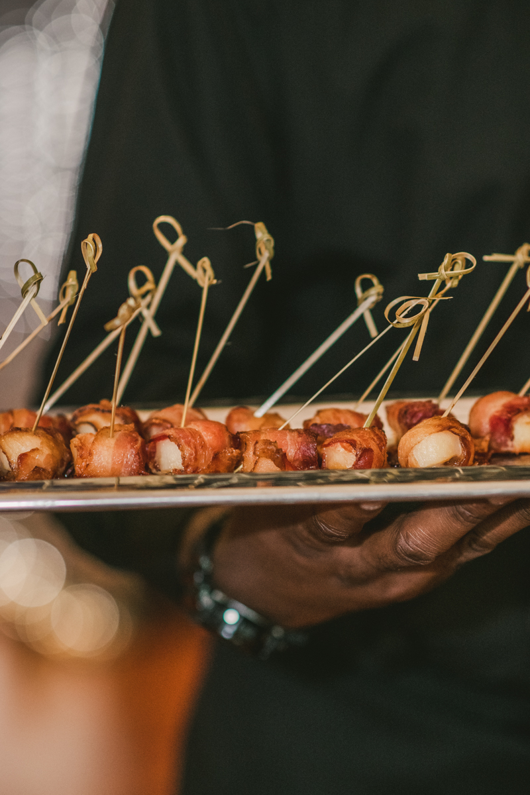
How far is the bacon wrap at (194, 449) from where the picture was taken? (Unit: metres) I'd say 0.356 m.
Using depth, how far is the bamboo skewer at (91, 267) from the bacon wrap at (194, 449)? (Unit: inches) I'd say 3.1 in.
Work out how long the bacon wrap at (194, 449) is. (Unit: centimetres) It's 3.5 cm long.
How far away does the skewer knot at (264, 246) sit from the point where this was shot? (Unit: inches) The skewer knot at (264, 246) sits about 15.4 in away.
